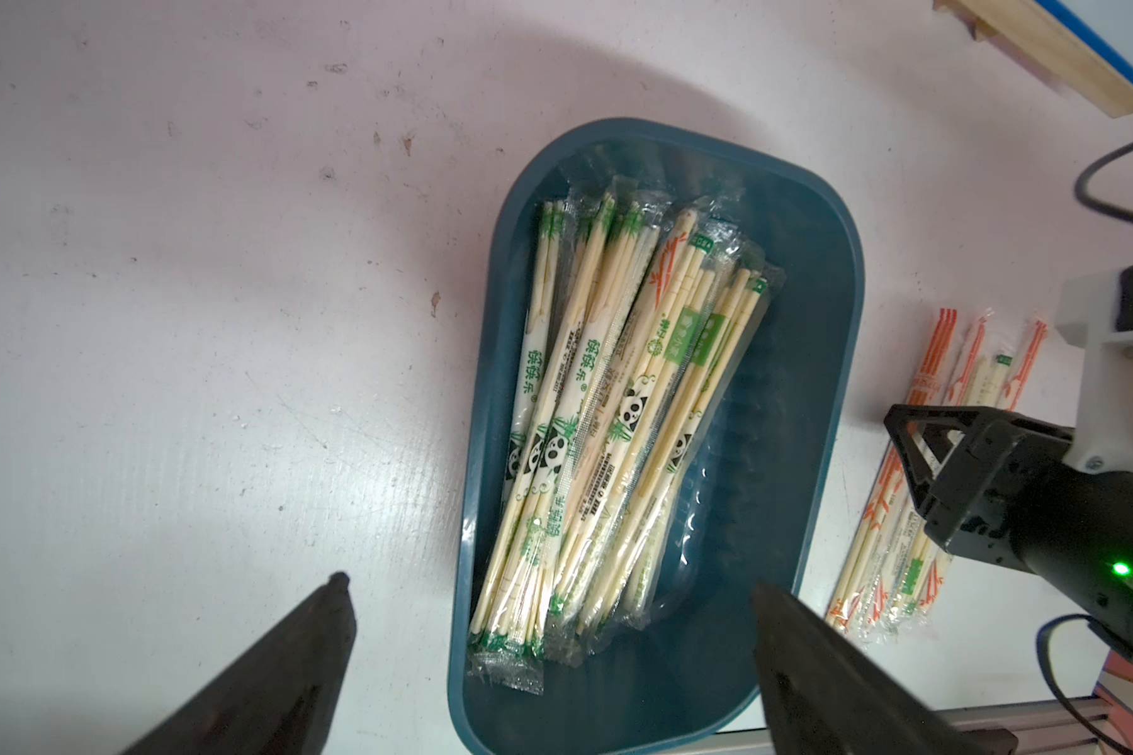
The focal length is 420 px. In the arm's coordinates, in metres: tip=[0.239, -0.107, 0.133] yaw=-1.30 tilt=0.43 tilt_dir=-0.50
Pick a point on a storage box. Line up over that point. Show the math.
Storage box: at (791, 457)
Spot straight below the gripper: (471, 440)
Gap right in the picture: about 0.153 m
Gap up in the picture: about -0.009 m
Picture right, in the arm's axes = (cos(yaw), sin(yaw)) = (cos(-1.30), sin(-1.30)) = (0.267, -0.964)
Picture up, in the arm's axes = (-sin(yaw), cos(yaw)) = (0.964, 0.267)
Move = gap right * picture right + gap up * picture up = 0.153 * (0.267, -0.964) + (-0.009) * (0.964, 0.267) = (0.032, -0.150) m
Goal = tip + move = (0.239, -0.107) + (0.032, -0.150) = (0.271, -0.257) m
Distance to move = sqrt(0.032^2 + (-0.150)^2) = 0.153 m
Lined up to begin with (within 0.02 m)? 0.153 >= 0.02, so no
